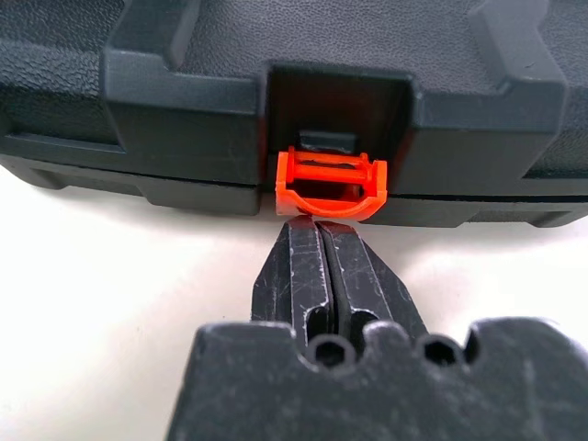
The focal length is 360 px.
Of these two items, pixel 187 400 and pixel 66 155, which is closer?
pixel 187 400

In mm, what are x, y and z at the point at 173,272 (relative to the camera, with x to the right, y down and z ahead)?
(-39, 17, 120)

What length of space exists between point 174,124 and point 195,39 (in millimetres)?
21

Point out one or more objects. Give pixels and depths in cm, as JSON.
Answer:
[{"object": "small orange latch", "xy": [329, 185], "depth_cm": 9.6}]

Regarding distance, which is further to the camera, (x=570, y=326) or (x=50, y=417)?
(x=570, y=326)

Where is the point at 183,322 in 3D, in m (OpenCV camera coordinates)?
(-0.034, 0.032, 0.114)

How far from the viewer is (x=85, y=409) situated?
10.2 cm

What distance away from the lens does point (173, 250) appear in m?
0.123

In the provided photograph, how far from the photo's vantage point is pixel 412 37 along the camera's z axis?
93 mm

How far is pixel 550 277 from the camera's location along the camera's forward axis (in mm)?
132

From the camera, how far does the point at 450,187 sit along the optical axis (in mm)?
103

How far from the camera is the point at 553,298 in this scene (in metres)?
0.129

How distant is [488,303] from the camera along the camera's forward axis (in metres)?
0.126

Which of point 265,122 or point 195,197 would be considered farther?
point 195,197

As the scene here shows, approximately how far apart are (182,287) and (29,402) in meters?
0.051

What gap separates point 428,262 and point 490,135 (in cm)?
5.7

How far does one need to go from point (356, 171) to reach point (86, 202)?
95 millimetres

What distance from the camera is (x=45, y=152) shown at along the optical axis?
10.2 cm
